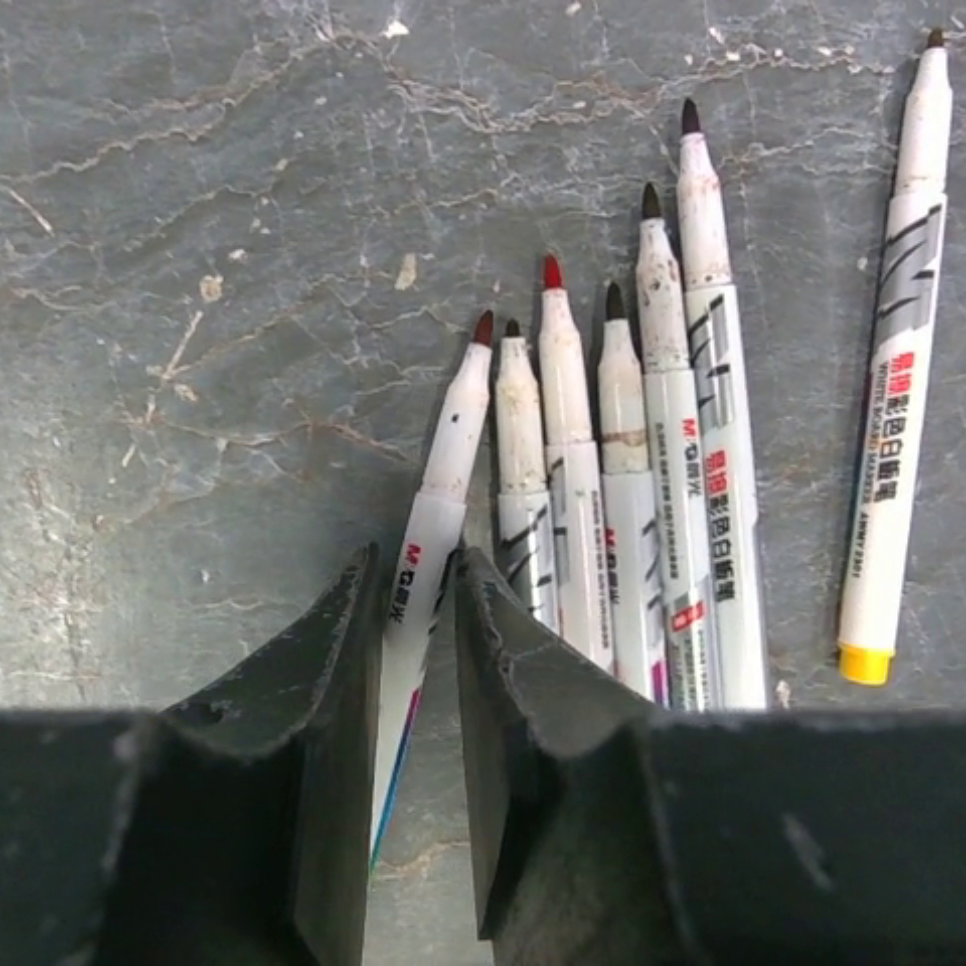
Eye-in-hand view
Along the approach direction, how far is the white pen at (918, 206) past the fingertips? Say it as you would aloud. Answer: fifty-nine millimetres
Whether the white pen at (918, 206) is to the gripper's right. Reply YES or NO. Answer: YES
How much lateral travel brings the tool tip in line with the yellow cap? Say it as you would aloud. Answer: right by ninety-one millimetres
